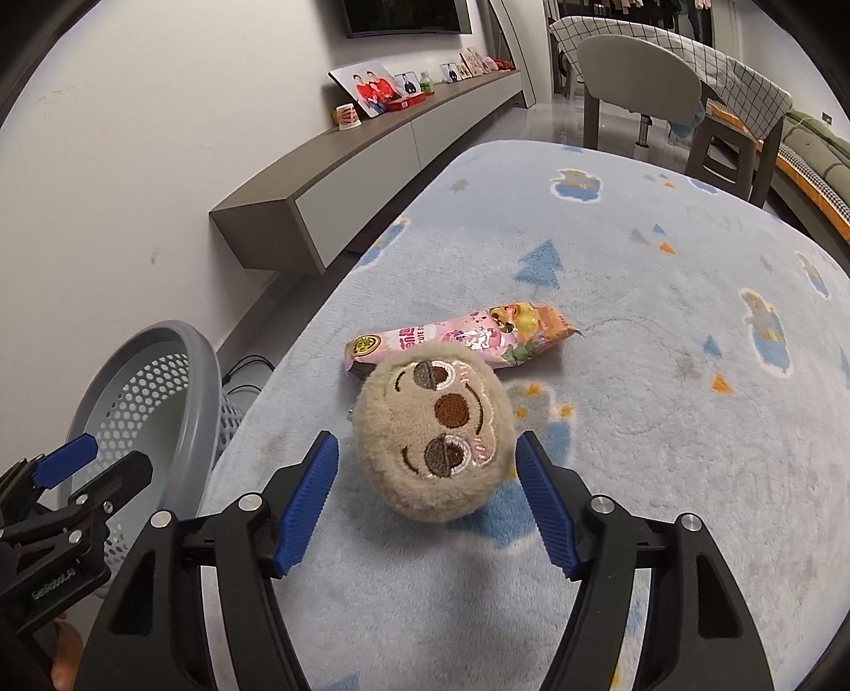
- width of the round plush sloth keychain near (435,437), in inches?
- 2.5 in, roughly.
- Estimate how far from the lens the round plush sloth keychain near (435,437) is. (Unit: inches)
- The camera is 4.5 in from the round plush sloth keychain near (435,437).
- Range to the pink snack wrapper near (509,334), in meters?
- It's about 0.170 m away.
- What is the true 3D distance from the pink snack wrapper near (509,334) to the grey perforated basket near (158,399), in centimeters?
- approx 39.0 cm
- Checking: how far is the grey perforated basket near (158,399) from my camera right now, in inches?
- The grey perforated basket near (158,399) sits about 11.5 in away.
